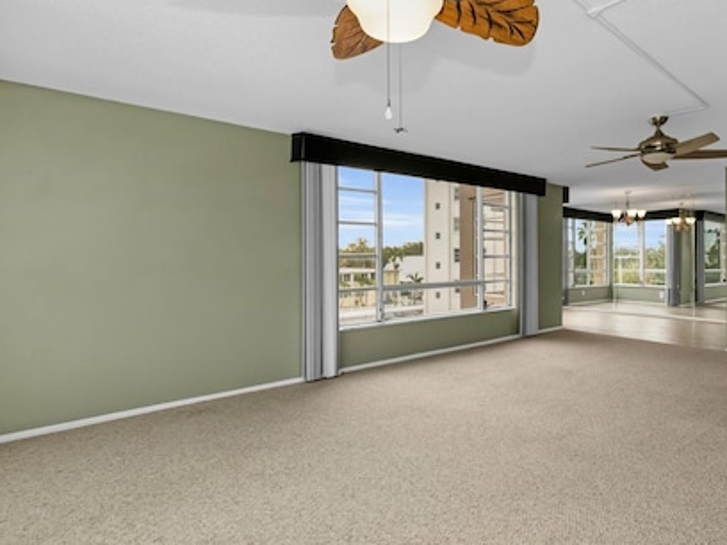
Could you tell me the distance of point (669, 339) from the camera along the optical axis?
6.84 m

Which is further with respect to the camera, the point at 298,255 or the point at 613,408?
the point at 298,255

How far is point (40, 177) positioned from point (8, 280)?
760 mm

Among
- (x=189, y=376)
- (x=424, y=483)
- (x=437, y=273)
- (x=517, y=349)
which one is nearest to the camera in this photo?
(x=424, y=483)

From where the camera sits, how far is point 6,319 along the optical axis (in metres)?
3.72

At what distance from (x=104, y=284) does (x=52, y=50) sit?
1691mm

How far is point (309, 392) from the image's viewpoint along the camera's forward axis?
4.67 metres

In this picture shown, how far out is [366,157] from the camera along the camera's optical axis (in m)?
5.26

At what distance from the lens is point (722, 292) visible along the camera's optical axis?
491 inches

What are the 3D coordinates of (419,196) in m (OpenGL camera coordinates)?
(0.84, 1.08, -6.79)

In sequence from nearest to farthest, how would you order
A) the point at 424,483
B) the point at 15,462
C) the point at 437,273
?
the point at 424,483 → the point at 15,462 → the point at 437,273

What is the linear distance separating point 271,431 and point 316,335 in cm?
147

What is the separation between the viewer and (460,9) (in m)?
1.61

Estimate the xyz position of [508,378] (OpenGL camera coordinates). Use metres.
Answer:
(1.53, -1.09, -4.89)

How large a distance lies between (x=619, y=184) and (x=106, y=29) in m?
7.60

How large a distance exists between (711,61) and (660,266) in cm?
1097

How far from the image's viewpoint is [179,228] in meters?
4.36

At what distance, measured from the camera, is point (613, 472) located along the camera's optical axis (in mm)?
2689

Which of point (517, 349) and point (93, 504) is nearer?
point (93, 504)

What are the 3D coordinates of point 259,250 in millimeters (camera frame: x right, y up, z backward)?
(-957, 219, -4806)

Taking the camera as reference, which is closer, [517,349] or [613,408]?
[613,408]

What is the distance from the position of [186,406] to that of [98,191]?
6.15ft

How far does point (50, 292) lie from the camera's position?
3.86 meters
